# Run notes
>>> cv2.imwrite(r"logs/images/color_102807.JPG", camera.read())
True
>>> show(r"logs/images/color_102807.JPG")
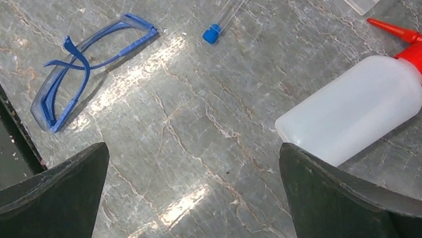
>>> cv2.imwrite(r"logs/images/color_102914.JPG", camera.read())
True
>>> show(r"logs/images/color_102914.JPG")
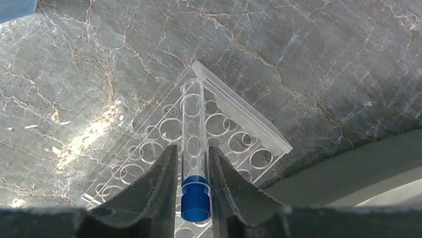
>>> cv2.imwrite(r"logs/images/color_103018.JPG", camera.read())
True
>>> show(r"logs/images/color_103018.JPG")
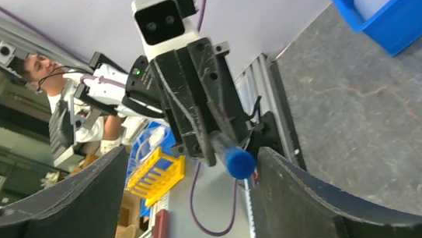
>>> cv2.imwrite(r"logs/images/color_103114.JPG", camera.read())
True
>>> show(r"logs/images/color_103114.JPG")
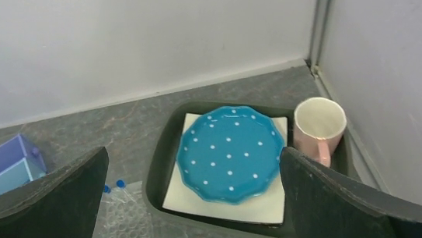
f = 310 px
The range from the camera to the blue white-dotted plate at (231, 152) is 567 mm.
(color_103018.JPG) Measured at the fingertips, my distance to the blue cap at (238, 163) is 23 mm.
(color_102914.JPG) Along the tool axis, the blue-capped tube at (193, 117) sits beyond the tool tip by 19 mm.
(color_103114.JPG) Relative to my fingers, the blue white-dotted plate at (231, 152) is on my right.
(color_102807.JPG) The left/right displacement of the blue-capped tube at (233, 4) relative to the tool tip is 40 mm to the right.
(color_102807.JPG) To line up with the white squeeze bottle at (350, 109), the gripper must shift right.
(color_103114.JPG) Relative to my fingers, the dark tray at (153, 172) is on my left.
